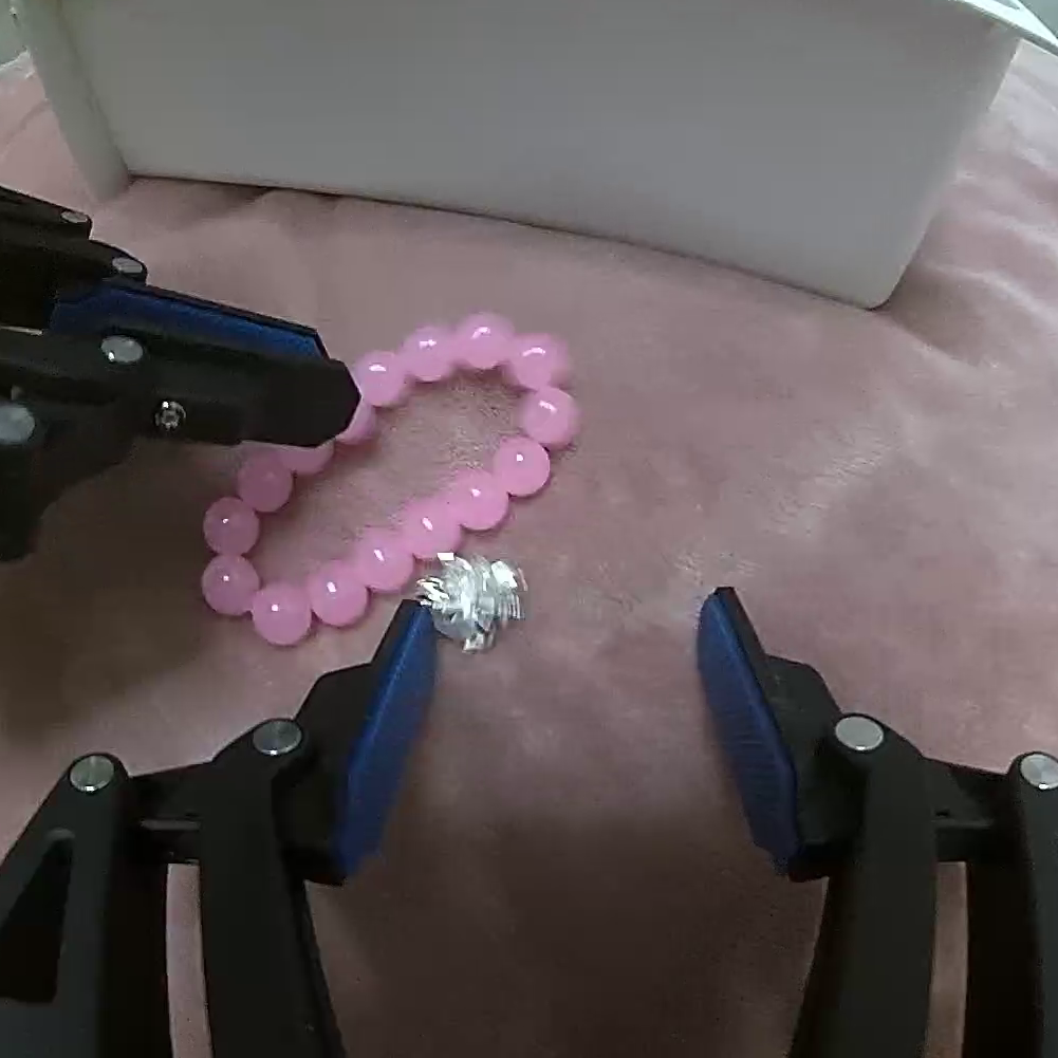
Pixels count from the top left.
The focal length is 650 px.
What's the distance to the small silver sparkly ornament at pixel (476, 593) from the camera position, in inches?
4.4

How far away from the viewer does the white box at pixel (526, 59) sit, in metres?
0.127

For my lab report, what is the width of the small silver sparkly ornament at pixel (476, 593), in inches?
0.7

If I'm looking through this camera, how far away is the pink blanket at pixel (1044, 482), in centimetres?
11.3

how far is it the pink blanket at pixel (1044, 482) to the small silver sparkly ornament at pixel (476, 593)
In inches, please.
4.8

